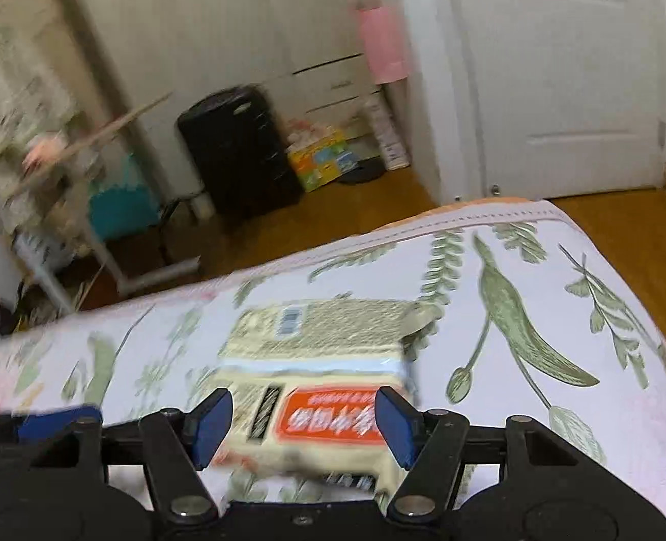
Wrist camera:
Guess how far pixel [409, 229] is from the lens.
[1] 81.1 centimetres
[2] 161.5 centimetres
[3] 40.8 centimetres
Answer: 3
Looking at this photo, what's the depth of pixel [196, 319]?
[1] 83.6 centimetres
[2] 399.1 centimetres
[3] 38.3 centimetres
[4] 182.7 centimetres
Answer: 3
Relative to pixel [426, 489], how far back does pixel [210, 181] sit?
[1] 80.2 centimetres
[2] 247.9 centimetres
[3] 141.0 centimetres
[4] 45.6 centimetres
Answer: 3
Pixel [143, 426] or pixel [304, 128]: which one is farther away from the camera?
[1] pixel [143, 426]
[2] pixel [304, 128]
Answer: 2
What is the depth value of pixel [106, 35]?
[1] 117.0 centimetres
[2] 236.0 centimetres
[3] 58.0 centimetres
Answer: 1
how far pixel [106, 35] from pixel [409, 229]
[1] 110.5 centimetres
[2] 231.4 centimetres
[3] 334.9 centimetres
[4] 159.9 centimetres
Answer: 4
